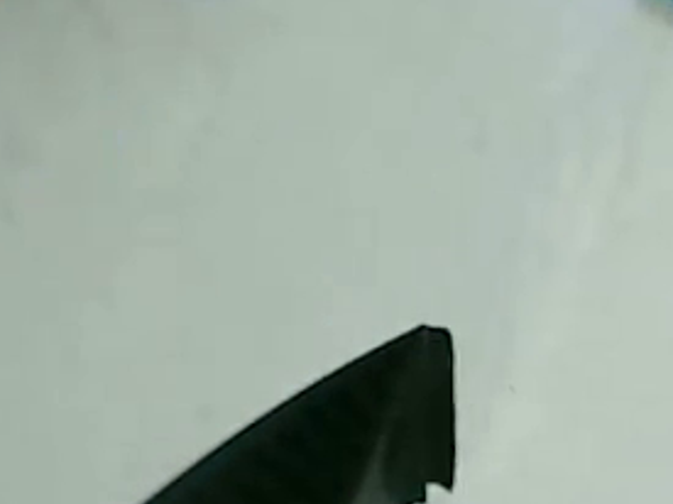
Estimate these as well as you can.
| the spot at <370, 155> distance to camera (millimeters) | 295 |
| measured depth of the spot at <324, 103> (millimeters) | 294 |
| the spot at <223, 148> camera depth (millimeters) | 290 |
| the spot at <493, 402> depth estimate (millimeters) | 298 |
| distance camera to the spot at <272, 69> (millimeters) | 292 |
